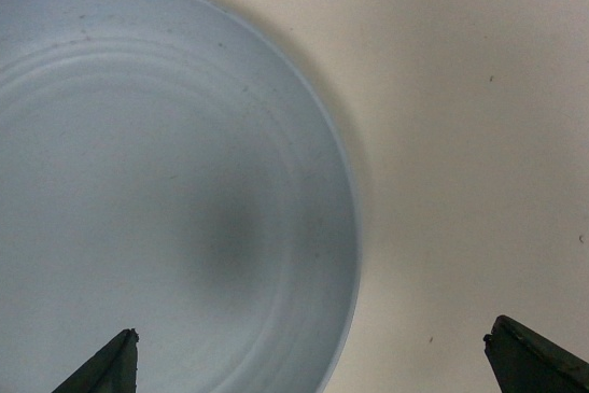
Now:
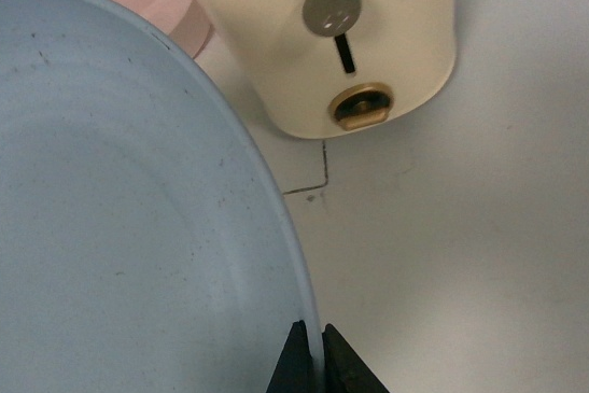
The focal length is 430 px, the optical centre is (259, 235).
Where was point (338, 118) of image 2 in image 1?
out of view
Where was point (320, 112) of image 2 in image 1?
out of view
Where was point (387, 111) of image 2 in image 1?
out of view
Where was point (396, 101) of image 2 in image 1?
out of view
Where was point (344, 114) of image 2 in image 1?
out of view
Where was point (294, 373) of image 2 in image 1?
on the gripper
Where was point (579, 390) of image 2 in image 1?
[308, 304]
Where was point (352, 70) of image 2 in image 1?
out of view
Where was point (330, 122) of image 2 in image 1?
out of view
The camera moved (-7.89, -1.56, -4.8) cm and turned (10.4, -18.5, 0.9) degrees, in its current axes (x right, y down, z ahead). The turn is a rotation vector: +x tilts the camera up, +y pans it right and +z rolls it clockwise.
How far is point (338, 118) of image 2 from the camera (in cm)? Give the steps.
Same point in image 1: out of view, so can't triangulate
Estimated depth ≈ 26.4 cm
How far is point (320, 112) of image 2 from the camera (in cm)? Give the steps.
Same point in image 1: out of view, so can't triangulate
Estimated depth ≈ 26.8 cm
